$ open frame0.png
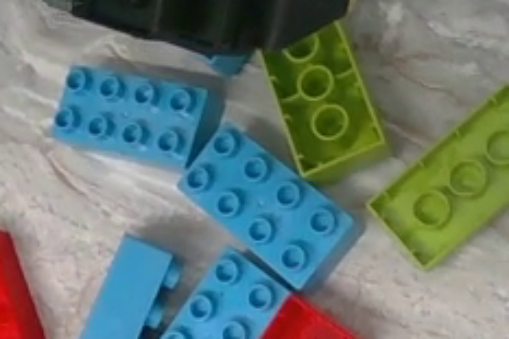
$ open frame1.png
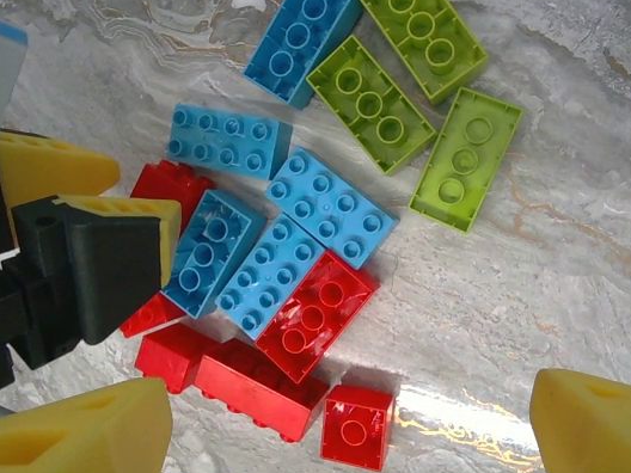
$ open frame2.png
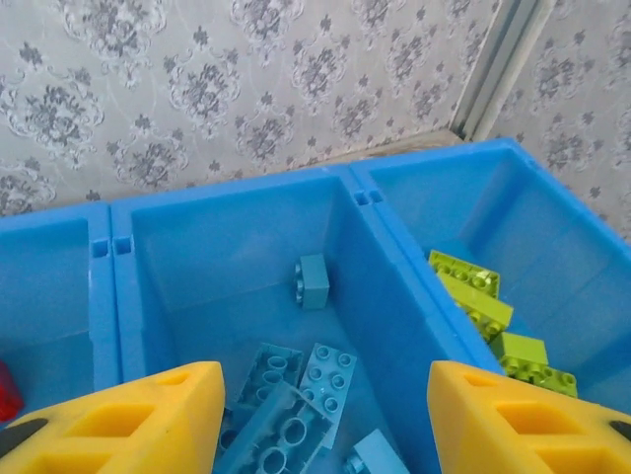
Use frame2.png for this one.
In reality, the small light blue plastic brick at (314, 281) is 0.026 metres wide.
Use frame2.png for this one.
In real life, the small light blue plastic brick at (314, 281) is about 0.044 metres long.
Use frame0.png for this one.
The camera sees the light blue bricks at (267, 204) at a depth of 0.309 metres.
